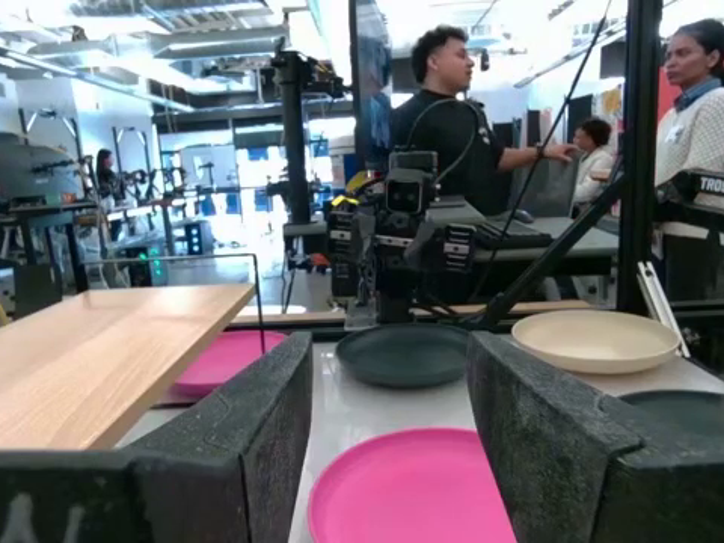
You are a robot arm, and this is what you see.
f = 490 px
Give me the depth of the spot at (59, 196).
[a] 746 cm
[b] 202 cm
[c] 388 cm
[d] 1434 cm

c

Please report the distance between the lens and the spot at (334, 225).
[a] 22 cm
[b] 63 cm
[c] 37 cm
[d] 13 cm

b

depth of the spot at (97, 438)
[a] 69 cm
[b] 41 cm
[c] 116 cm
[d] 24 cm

d

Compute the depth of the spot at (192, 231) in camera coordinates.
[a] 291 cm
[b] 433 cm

b

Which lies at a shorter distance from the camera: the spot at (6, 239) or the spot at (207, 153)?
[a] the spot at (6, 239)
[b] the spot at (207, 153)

a

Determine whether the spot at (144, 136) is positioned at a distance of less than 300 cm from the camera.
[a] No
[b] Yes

a

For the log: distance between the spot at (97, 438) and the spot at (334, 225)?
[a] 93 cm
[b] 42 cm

b

